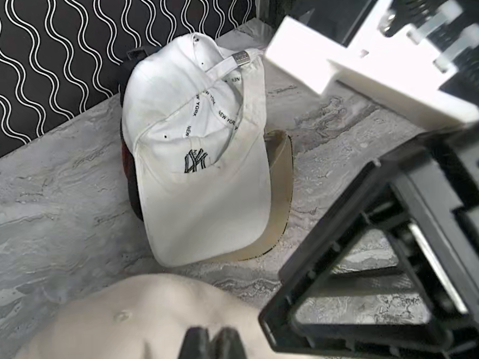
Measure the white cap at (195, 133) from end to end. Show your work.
Real span ≈ 25.8 cm
Edge pixels: (188, 35), (204, 258)
Span in pixels = √((204 - 188)² + (258 - 35)²) = 224 px
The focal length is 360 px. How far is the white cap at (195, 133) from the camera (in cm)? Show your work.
Depth = focal length · real span / span in pixels = 360 · 25.8 / 224 = 41.5 cm
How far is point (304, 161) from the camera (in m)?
0.557
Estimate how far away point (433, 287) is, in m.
0.130
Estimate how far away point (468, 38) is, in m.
0.143
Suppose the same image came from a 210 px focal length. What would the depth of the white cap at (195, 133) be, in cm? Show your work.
Depth = focal length · real span / span in pixels = 210 · 25.8 / 224 = 24.2 cm
